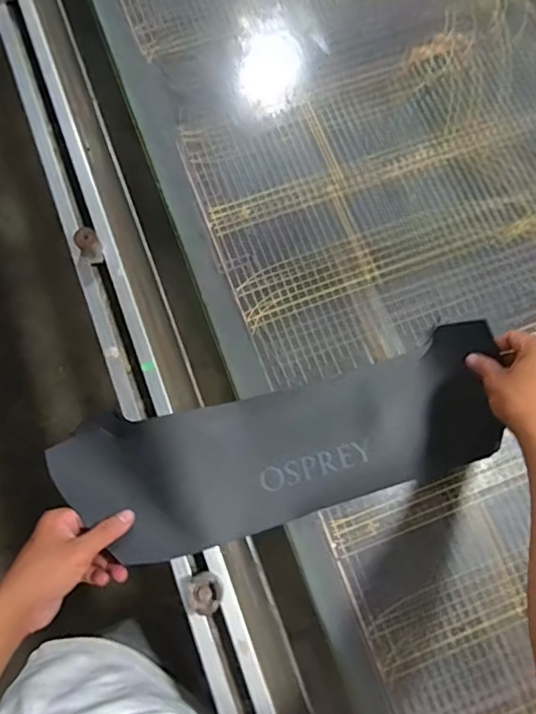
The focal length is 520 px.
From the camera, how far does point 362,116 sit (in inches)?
27.34

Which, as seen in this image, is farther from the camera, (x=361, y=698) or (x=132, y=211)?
(x=132, y=211)

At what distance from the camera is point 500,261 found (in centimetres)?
64.3

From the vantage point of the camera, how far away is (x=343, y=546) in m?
0.564

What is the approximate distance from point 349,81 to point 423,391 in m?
0.430

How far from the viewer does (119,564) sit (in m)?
0.512

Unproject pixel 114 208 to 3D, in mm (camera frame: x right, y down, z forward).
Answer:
(-192, -186, 655)

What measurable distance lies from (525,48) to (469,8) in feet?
0.316

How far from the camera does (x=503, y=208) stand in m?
0.660

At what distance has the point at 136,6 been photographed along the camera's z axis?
721mm

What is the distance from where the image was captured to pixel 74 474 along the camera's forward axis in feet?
1.700

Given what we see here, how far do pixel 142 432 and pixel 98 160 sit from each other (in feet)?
1.179

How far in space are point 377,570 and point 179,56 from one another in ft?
2.283

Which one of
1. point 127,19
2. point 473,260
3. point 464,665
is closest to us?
point 464,665

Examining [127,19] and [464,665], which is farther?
[127,19]

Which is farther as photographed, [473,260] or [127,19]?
[127,19]

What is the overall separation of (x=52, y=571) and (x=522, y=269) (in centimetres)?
60.5

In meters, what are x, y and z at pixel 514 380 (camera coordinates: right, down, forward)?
(0.231, 0.022, 0.492)

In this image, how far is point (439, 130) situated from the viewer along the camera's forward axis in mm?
686

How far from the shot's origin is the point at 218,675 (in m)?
0.509

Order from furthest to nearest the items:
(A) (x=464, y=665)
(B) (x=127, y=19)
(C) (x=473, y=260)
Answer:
(B) (x=127, y=19) > (C) (x=473, y=260) > (A) (x=464, y=665)

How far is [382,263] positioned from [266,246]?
0.142 meters

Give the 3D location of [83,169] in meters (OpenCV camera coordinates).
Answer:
(-0.228, -0.232, 0.648)
